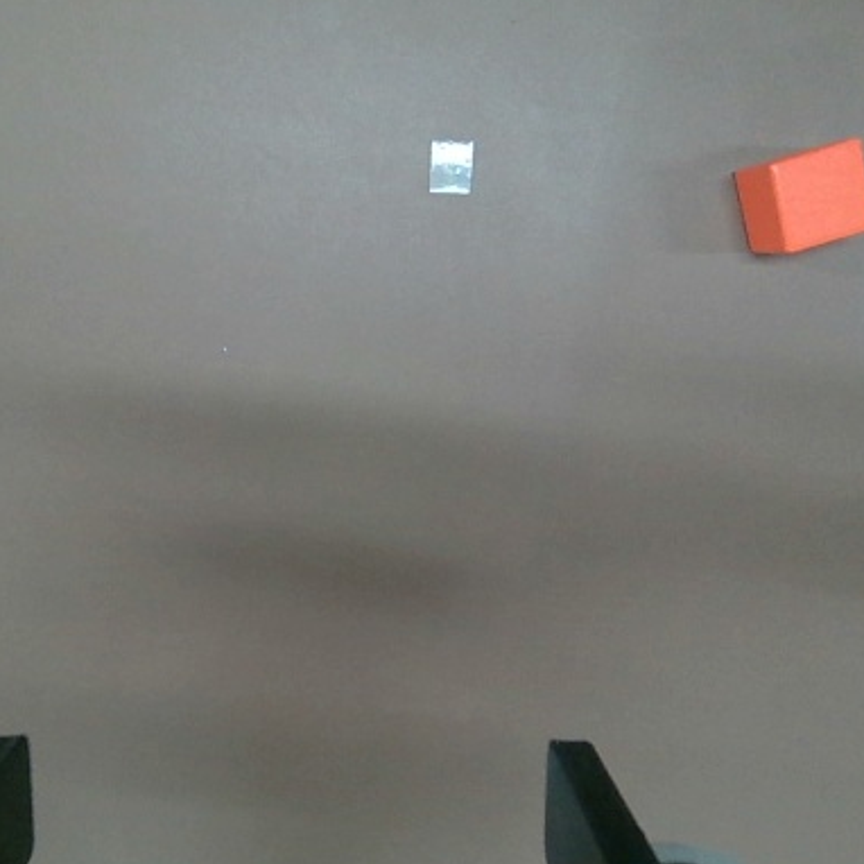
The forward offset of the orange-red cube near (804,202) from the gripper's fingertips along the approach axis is 324 mm.
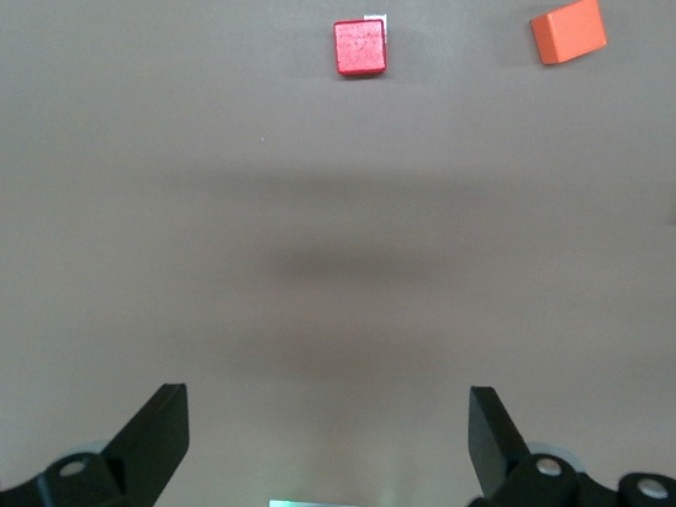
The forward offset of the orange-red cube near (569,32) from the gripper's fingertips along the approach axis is 328 mm.
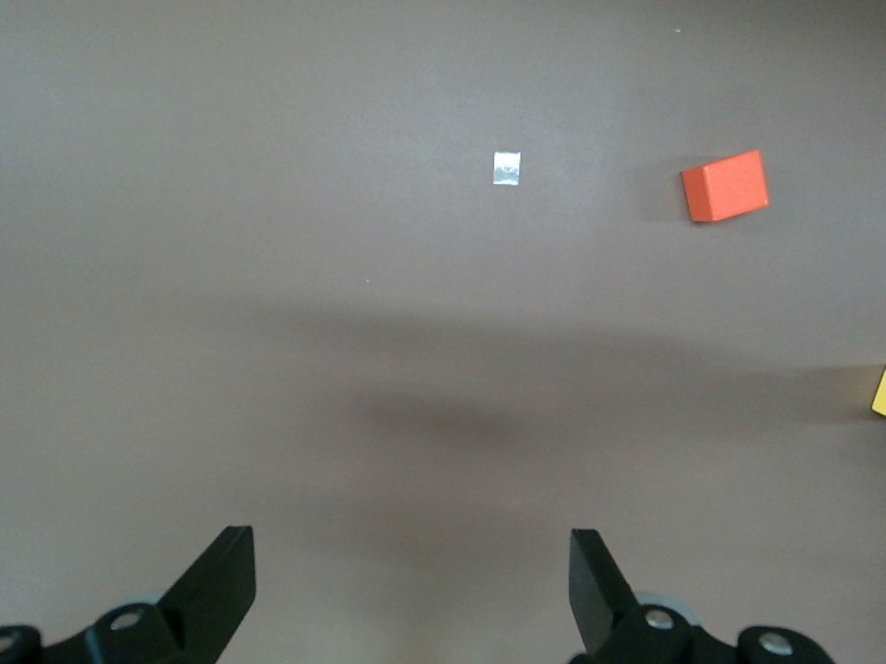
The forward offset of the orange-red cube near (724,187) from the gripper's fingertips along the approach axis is 320 mm.
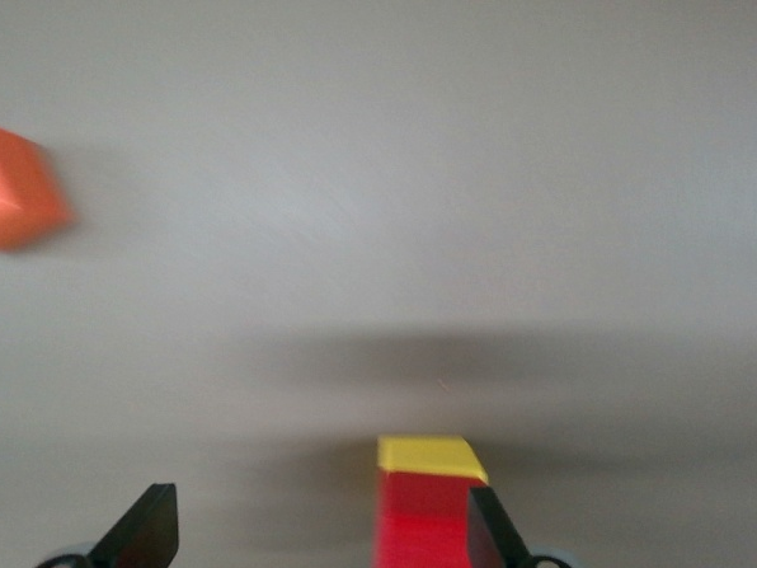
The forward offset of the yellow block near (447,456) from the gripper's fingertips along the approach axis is 97 mm.
